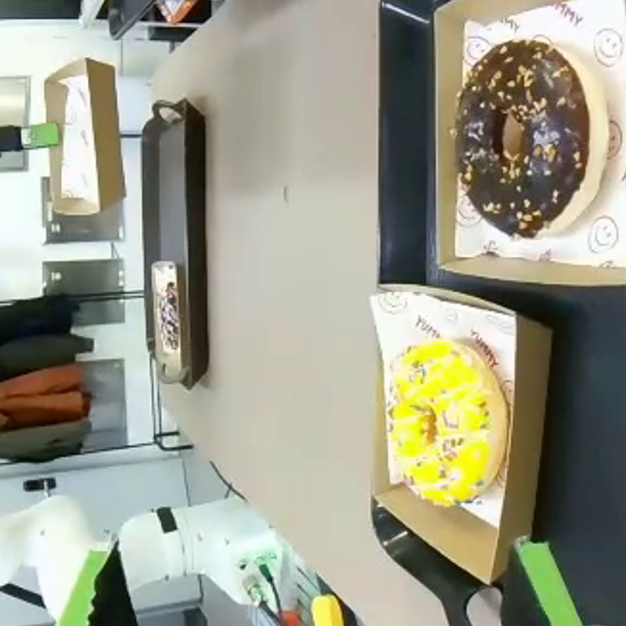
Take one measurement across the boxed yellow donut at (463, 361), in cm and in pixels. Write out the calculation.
Actual size ≈ 15.1 cm
Opposite edges: (459, 294), (459, 565)
Size in pixels = 565 − 294 = 271 px
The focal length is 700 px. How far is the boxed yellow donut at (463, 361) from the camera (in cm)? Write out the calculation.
Depth = focal length × actual size / size in pixels = 700 × 15.1 / 271 = 39.0 cm
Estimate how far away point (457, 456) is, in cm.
36.5
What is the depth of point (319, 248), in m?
0.585
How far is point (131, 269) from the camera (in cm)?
425.3
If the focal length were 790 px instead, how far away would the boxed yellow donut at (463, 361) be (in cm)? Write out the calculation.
Depth = focal length × actual size / size in pixels = 790 × 15.1 / 271 = 44.0 cm
